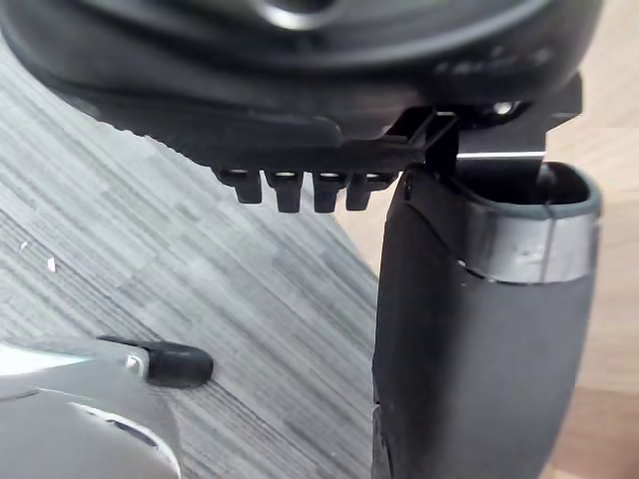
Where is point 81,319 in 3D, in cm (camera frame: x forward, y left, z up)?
(48.8, 40.9, -10.4)

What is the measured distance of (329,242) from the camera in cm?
68.7

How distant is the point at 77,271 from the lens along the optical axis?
0.500m

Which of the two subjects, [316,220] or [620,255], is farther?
[316,220]

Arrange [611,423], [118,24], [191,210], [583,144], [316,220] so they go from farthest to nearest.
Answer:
[316,220] → [191,210] → [611,423] → [583,144] → [118,24]

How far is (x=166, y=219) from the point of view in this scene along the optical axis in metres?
0.569

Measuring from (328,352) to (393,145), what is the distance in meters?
0.600

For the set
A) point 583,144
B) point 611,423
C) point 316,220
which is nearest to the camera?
point 583,144

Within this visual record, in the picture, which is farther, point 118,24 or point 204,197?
point 204,197

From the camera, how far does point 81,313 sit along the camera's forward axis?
490 mm

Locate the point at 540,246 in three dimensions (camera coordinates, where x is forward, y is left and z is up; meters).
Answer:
(0.036, -0.025, 0.001)

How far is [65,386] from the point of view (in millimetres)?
187

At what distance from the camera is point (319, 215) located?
69.3cm

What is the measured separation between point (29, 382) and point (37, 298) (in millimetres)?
413

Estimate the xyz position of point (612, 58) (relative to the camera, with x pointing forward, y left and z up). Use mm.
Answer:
(226, -217, 153)

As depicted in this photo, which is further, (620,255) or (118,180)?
(118,180)

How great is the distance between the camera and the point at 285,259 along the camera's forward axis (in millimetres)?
638

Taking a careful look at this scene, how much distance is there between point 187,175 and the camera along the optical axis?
1.978ft

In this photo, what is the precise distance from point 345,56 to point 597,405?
1.912ft

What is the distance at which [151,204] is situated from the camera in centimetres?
56.6

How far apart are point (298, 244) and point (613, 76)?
1.744 ft

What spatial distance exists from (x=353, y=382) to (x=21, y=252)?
63.0cm

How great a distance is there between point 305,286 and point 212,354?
21.8 centimetres
